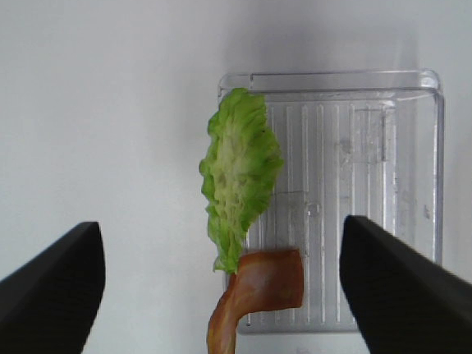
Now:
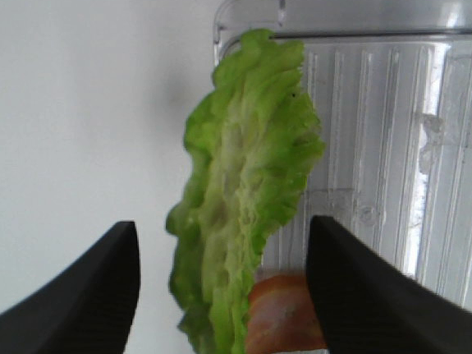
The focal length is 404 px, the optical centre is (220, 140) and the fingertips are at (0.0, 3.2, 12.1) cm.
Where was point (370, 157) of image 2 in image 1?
[312, 171]
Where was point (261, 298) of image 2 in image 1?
[247, 266]
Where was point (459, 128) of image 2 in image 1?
[362, 152]
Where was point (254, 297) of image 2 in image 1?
[242, 265]
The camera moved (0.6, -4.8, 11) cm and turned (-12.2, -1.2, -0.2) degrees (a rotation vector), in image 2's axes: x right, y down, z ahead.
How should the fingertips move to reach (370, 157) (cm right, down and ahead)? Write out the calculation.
Match in image 1: (312, 171)
Lens distortion: small
Corrected for the turn = (312, 171) rotated by (12.2, 1.2, 0.2) degrees = (322, 85)
Disparity in y = 85 − 157 = -72 px
Pixels from centre = 85 − 140 = -55 px
Depth = (focal length × move down − pixels from centre × move ahead) ÷ disparity = (404 × (-4.8) − (-55) × 11) ÷ (-72) = (-1939.2 − (-605)) ÷ (-72) = -1334.2 ÷ (-72) = 18.5 cm
Right of the camera = (x − centre x) × depth ÷ focal length = (370 − 220) × 18.5 ÷ 404 = 6.9 cm
Down from the camera = (y − centre y) × depth ÷ focal length = (157 − 140) × 18.5 ÷ 404 = 0.8 cm
Offset = (right, down, depth) − fingertips = (6.9, 0.8, 18.5) − (0.0, 3.2, 12.1) = (6.9, -2.4, 6.4) cm
Between the fingers? no
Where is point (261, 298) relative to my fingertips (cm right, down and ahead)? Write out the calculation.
Match in image 1: (247, 266)
Lens distortion: small
Corrected for the turn = (247, 266) rotated by (12.2, 1.2, 0.2) degrees = (254, 176)
Disparity in y = 176 − 298 = -122 px
Pixels from centre = 176 − 140 = 36 px
Depth = (focal length × move down − pixels from centre × move ahead) ÷ disparity = (404 × (-4.8) − 36 × 11) ÷ (-122) = (-1939.2 − 396) ÷ (-122) = -2335.2 ÷ (-122) = 19.1 cm
Right of the camera = (x − centre x) × depth ÷ focal length = (261 − 220) × 19.1 ÷ 404 = 1.9 cm
Down from the camera = (y − centre y) × depth ÷ focal length = (298 − 140) × 19.1 ÷ 404 = 7.5 cm
Offset = (right, down, depth) − fingertips = (1.9, 7.5, 19.1) − (0.0, 3.2, 12.1) = (1.9, 4.3, 7.0) cm
Between the fingers? no
